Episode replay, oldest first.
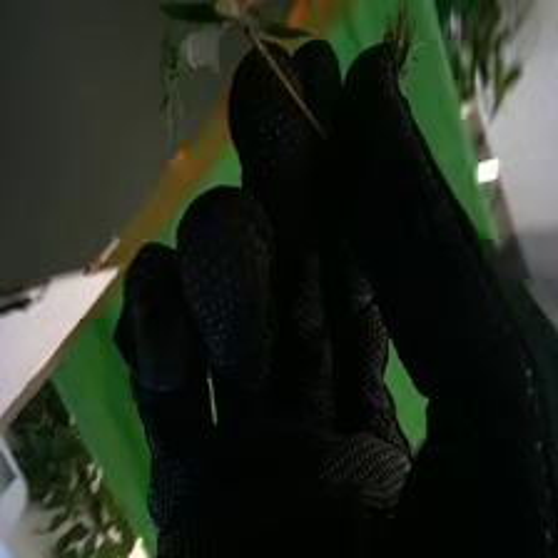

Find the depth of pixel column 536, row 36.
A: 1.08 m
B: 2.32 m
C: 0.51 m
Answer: B
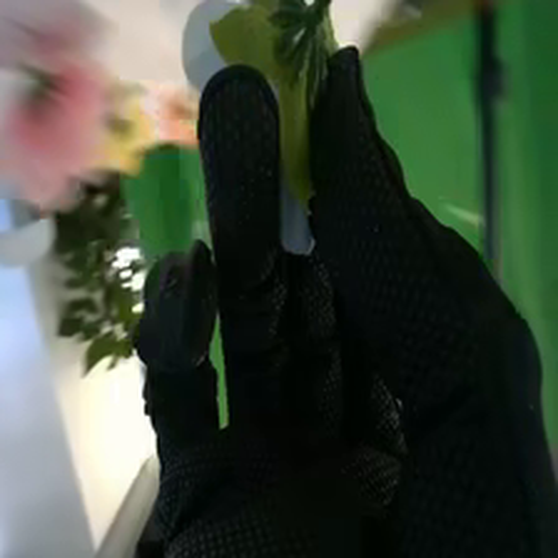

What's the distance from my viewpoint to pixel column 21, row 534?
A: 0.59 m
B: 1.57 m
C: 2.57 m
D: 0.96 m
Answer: C
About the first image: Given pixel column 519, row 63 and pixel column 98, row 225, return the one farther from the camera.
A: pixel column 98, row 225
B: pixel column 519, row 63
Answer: B
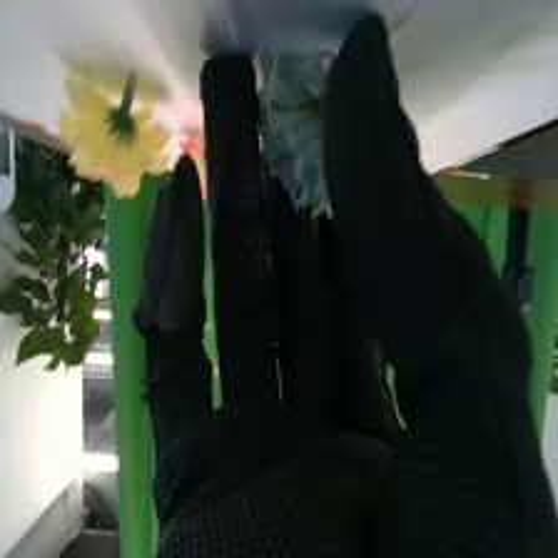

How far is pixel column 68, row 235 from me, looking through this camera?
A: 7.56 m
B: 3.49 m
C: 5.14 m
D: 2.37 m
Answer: D
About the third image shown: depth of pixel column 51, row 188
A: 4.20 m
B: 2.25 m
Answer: B
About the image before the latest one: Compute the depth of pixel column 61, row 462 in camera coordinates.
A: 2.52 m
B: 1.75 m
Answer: A
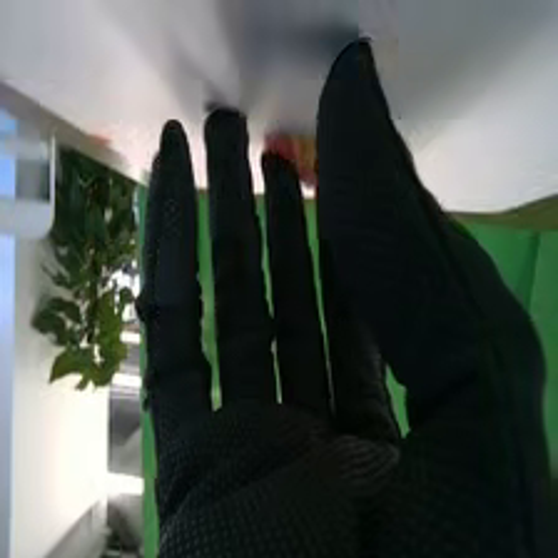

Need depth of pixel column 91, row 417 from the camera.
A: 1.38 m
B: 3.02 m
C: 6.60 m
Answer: B
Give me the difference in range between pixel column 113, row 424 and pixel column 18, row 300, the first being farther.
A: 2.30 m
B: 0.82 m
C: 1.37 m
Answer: C
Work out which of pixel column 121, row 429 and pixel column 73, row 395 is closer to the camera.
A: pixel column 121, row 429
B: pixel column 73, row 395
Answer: B
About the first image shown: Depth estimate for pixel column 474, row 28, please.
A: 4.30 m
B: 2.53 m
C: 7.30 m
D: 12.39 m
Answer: B
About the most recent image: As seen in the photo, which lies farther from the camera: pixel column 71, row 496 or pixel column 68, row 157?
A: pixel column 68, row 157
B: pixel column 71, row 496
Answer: B
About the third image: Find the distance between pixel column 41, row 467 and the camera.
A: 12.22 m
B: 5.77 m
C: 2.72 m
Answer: C
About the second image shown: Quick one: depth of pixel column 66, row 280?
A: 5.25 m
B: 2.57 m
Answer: B
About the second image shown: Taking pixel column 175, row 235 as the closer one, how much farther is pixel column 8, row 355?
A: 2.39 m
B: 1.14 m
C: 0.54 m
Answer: B
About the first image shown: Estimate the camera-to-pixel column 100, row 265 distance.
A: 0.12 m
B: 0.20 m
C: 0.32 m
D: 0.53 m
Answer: C
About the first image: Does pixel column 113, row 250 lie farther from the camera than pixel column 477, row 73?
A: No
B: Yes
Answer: A
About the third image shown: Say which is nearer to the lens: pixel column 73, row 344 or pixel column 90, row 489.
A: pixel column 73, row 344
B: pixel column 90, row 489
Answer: A
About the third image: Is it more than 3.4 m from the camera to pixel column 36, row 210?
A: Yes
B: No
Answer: B
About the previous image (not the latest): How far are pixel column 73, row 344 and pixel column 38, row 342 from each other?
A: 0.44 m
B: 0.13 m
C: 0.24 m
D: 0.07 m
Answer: C
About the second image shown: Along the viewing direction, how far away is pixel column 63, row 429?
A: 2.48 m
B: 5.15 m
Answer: A
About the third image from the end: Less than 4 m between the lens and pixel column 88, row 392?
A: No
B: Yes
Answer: B
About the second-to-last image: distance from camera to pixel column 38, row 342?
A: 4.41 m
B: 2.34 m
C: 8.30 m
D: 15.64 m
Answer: B
